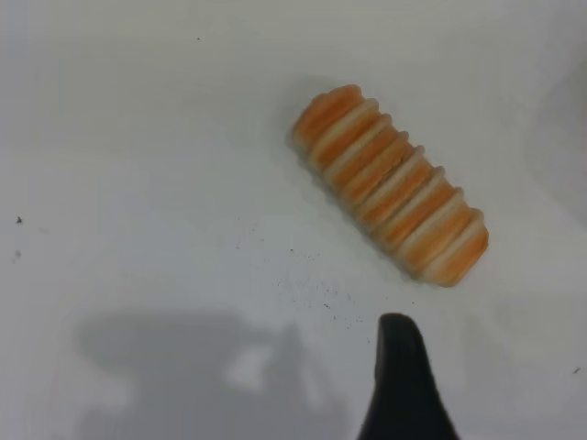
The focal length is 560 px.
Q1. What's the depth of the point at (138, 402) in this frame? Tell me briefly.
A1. Looks like 0.295m.

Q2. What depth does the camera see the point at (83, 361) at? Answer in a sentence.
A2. The point at (83, 361) sits about 0.296m away.

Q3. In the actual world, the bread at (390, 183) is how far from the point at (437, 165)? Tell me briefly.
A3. Around 0.070m, point to point.

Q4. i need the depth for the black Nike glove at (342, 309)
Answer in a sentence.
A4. This photo doesn't show any black Nike glove.

